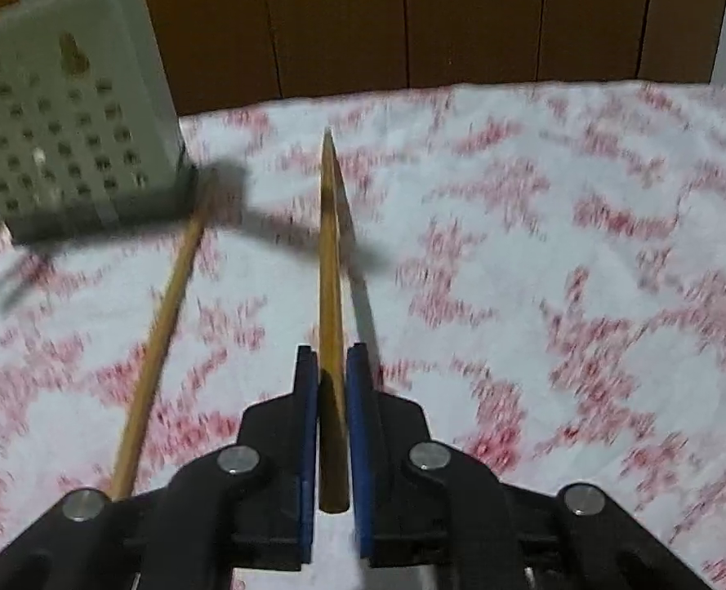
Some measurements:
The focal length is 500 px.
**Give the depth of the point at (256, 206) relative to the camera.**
28 centimetres

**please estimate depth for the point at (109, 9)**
17 centimetres

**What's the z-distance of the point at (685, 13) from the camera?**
122 centimetres

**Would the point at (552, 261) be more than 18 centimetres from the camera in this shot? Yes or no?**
yes

